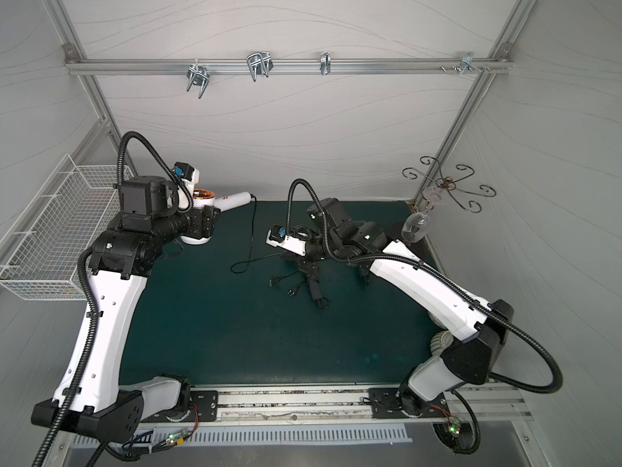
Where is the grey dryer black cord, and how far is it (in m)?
(292, 293), 0.955 m
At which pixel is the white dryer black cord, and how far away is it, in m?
(231, 337), 0.860 m
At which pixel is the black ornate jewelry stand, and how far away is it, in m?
(443, 191), 0.852 m
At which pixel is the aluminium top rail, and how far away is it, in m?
(504, 66), 0.804 m
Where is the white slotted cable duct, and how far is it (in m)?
(196, 435), 0.710 m
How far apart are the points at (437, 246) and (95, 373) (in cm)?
120.1
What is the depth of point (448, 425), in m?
0.730
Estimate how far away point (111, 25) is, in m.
0.782
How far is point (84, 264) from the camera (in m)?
0.408
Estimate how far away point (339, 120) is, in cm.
98.7
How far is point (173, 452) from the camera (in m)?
0.687
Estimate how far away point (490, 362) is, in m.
0.414
